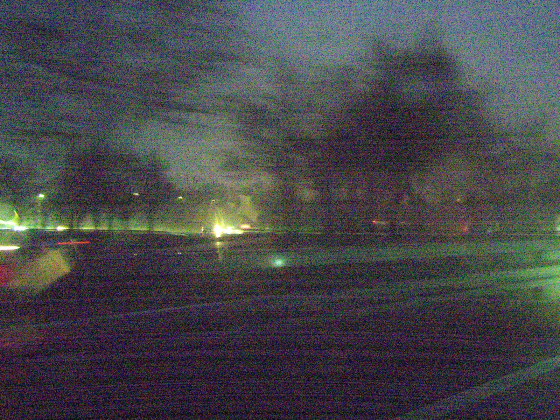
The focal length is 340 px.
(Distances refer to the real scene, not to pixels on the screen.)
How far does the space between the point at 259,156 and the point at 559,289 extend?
10337 mm

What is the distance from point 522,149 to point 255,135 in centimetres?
1251

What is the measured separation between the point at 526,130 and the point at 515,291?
14999 mm

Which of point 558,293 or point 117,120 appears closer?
point 558,293

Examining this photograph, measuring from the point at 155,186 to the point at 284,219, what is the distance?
23979mm

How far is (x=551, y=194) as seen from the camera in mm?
24210

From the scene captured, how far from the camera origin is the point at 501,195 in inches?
691

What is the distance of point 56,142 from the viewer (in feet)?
24.6

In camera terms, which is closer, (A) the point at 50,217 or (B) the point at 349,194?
(A) the point at 50,217

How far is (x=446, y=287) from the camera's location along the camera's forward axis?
4.47 metres

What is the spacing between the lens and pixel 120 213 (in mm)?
38067

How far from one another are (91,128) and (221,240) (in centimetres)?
1501

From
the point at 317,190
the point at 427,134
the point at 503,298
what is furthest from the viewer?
the point at 317,190

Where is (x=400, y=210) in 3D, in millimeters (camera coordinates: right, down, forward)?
(4066, 20, 11587)

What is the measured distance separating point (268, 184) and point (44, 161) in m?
11.5

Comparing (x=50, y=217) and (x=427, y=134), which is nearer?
(x=50, y=217)

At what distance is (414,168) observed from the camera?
501 inches

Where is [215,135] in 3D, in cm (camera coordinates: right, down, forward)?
(-154, -170, 822)

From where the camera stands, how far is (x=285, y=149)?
49.5ft

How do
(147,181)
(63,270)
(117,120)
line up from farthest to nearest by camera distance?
1. (147,181)
2. (63,270)
3. (117,120)

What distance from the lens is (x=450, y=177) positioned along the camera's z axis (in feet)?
67.4

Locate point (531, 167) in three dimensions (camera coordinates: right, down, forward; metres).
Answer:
(12.20, -1.99, 16.72)

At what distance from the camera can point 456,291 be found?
14.7 feet
